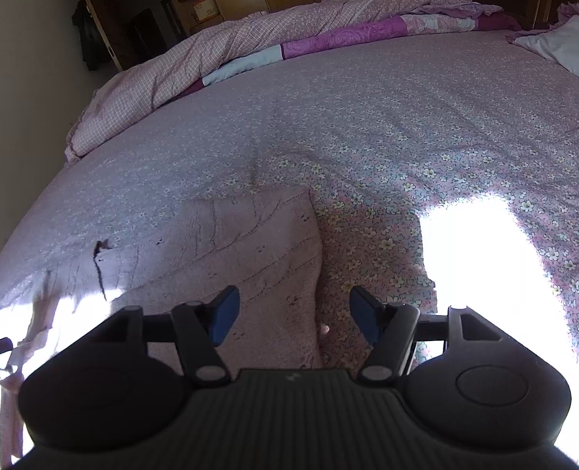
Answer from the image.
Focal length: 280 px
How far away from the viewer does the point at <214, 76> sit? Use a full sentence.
The distance between the lens and the point at <214, 76> is 805 millimeters.

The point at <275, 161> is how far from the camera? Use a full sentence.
The point at <275, 161> appears at a camera distance of 319 millimeters.

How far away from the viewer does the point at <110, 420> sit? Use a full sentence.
The distance from the camera to the point at <110, 420> is 37 millimeters.

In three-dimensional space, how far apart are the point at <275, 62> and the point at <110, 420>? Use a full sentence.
The distance from the point at <275, 62> to the point at <110, 420> is 900 millimeters.

